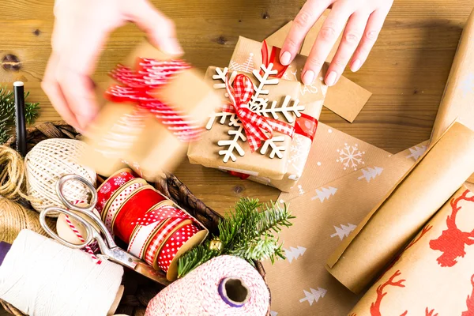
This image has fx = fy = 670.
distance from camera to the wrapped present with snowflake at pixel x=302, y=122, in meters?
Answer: About 0.626 meters from the camera.
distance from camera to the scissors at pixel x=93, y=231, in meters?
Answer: About 0.529 meters from the camera.
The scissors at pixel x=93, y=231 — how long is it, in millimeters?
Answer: It measures roughly 115 millimeters.
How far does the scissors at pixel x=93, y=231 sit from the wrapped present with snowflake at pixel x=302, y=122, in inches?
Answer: I get 8.6 inches.
